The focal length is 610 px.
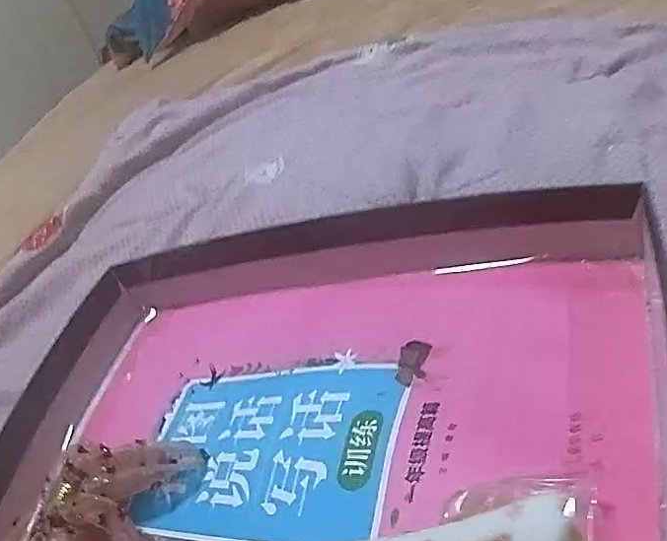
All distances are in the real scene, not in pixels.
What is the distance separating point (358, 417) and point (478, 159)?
0.613 feet

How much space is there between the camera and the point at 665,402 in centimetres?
16.8

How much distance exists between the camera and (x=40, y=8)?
7.963ft

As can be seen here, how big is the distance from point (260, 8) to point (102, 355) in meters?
1.104

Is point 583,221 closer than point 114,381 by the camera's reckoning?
Yes

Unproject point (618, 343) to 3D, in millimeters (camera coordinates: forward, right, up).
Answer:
(212, 108, -25)

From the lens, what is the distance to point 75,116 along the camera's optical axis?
123.4 centimetres

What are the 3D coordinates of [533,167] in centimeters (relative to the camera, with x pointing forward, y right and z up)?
(32.1, 10.7, 6.0)

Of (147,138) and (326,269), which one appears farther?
(147,138)

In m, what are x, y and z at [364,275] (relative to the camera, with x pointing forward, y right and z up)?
(0.302, 0.015, -0.003)

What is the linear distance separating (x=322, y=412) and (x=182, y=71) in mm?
962

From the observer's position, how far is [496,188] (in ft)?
1.040

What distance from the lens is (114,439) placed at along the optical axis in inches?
11.43

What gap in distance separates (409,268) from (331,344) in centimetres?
5.4

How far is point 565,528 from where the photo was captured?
117 mm

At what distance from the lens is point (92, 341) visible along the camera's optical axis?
0.342 m

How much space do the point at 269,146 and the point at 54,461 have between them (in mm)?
284

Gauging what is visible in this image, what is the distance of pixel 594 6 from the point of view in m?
0.561

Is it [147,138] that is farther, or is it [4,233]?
[4,233]

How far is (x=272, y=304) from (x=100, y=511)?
14.2 centimetres

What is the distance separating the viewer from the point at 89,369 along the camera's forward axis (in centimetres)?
33.5

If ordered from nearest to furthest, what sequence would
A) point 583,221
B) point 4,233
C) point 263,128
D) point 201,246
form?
point 583,221 < point 201,246 < point 263,128 < point 4,233

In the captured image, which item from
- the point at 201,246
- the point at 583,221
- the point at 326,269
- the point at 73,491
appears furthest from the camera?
the point at 201,246
